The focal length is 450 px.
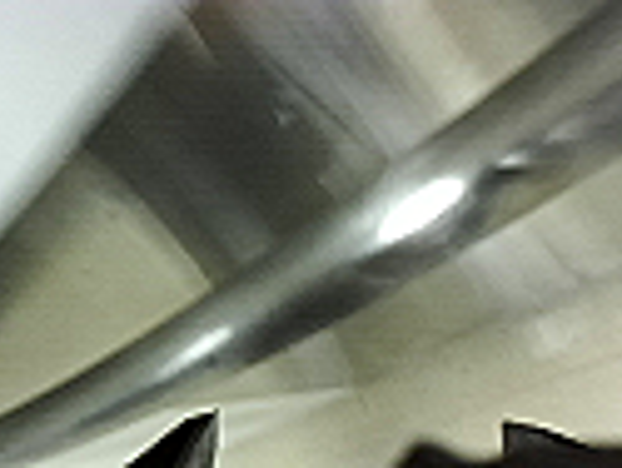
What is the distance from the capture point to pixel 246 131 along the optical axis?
19.4 centimetres

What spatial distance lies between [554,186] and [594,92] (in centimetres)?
2.9

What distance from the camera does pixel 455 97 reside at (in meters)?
0.174

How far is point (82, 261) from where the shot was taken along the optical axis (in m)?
0.218

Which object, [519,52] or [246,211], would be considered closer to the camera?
[519,52]

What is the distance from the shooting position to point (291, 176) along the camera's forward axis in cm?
20.6

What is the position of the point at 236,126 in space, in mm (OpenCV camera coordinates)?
(-32, -46, 191)

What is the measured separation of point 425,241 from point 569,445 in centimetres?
5.9

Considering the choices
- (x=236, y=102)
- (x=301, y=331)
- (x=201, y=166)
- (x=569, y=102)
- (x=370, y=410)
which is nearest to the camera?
(x=569, y=102)

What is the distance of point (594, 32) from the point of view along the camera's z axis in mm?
105

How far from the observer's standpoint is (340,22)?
0.154 meters

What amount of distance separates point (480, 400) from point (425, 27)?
76.5 centimetres

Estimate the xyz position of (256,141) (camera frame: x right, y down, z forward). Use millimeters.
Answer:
(-25, -41, 200)

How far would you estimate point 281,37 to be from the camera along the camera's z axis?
0.499 feet

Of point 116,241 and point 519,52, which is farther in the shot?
point 116,241

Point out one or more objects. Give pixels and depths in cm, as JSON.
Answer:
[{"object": "steel bar handle", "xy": [380, 251], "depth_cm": 13.1}]

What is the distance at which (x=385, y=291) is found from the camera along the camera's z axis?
14.1 centimetres

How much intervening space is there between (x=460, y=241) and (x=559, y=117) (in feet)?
0.136
